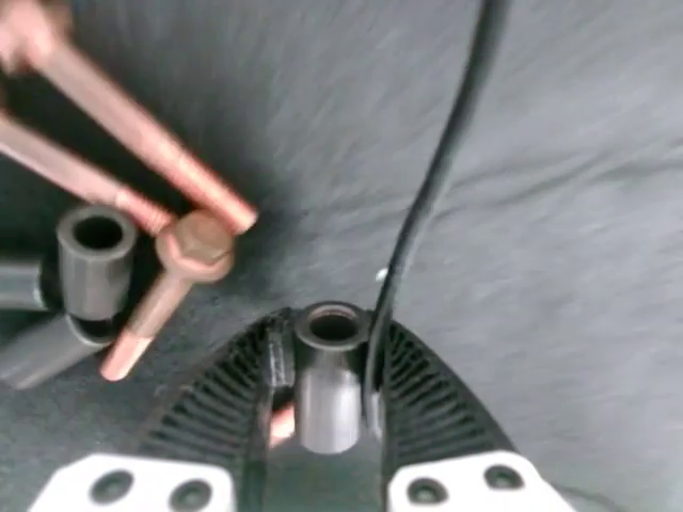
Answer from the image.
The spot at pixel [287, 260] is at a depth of 156mm.
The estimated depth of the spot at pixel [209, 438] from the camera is 86mm.
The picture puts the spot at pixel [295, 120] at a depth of 131mm.
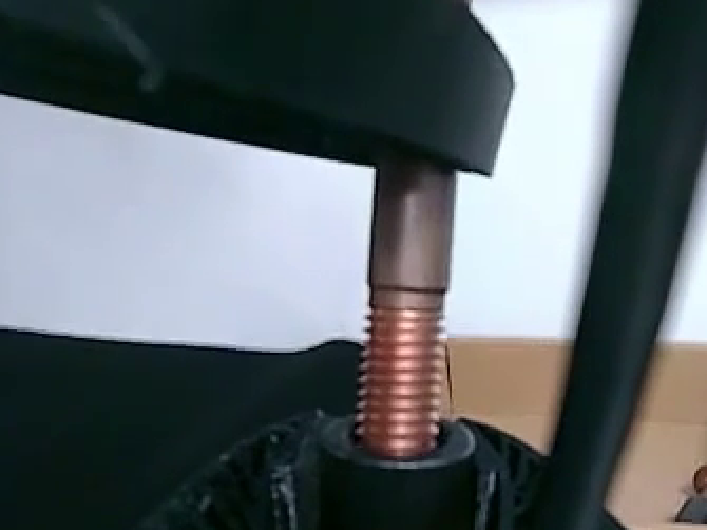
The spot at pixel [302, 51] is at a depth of 84mm.
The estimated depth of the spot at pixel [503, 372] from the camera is 484mm.
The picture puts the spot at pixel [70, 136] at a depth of 621mm.
